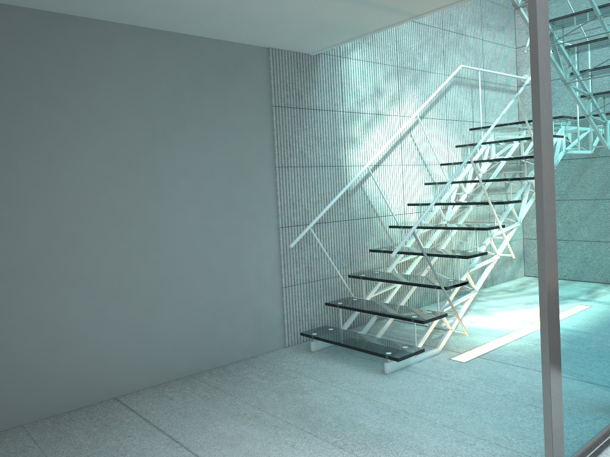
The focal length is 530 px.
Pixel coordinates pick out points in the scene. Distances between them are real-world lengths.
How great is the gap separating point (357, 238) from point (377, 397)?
1.55 metres

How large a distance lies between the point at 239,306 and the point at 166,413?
0.88 m

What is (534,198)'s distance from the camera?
4048 mm

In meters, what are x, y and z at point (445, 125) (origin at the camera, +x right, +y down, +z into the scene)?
(1.27, -0.76, 4.75)

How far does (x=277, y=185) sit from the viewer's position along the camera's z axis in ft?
11.5

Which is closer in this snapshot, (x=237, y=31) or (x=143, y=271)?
(x=143, y=271)

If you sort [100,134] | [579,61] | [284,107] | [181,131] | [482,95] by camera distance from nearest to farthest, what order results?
1. [579,61]
2. [100,134]
3. [181,131]
4. [284,107]
5. [482,95]

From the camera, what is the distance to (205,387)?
289cm

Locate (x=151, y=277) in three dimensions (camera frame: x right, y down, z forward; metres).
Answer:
(-0.86, 0.38, 2.95)

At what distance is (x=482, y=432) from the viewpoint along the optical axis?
2.20 metres

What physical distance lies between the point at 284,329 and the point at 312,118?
147 centimetres

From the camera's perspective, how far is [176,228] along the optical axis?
3.05 m

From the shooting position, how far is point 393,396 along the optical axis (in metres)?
2.63

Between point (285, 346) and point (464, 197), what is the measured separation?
2.07 metres

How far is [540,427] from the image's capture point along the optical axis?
87.4 inches

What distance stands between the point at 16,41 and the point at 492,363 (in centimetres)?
302

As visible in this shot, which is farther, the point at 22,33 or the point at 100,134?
the point at 100,134

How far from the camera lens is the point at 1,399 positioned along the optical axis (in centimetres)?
247

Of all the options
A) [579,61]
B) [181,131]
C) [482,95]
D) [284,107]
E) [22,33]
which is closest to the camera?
[579,61]

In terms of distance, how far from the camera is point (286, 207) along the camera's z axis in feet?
11.7

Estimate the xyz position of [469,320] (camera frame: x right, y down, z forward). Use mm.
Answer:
(1241, 834, 3991)

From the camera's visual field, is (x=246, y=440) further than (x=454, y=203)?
No

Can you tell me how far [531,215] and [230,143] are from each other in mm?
3673
